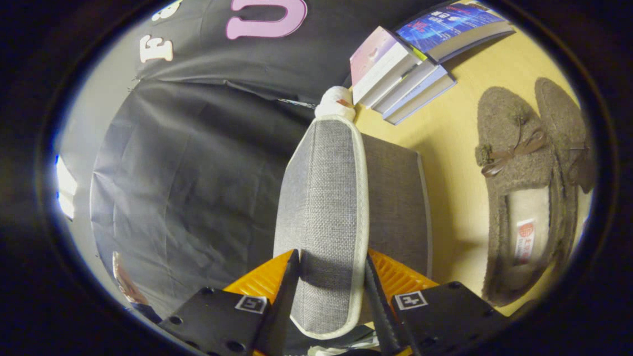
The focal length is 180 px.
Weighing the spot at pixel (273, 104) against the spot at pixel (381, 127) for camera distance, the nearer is the spot at pixel (381, 127).
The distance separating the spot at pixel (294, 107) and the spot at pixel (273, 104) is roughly 11cm.
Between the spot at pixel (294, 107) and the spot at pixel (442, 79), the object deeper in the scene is the spot at pixel (294, 107).
